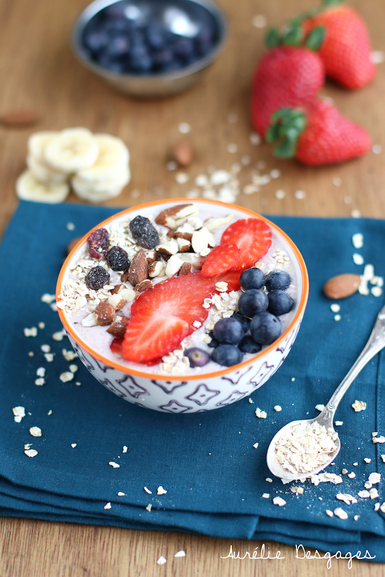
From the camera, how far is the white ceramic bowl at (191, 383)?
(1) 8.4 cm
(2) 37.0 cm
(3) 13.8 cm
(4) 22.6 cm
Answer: (2)
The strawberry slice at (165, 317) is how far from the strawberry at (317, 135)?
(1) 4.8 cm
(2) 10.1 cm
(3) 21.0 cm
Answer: (3)
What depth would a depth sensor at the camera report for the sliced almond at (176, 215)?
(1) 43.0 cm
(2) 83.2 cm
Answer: (1)
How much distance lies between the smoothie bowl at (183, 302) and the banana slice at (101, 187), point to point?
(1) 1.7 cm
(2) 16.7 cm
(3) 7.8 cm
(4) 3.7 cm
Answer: (2)
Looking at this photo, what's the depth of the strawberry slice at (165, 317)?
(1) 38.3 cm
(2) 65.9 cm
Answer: (1)
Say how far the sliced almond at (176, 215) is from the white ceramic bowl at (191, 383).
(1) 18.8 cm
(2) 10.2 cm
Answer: (2)
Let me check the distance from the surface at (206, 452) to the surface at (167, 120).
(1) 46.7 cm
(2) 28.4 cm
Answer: (2)
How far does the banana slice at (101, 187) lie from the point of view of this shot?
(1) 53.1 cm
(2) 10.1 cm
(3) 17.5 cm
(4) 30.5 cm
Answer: (1)
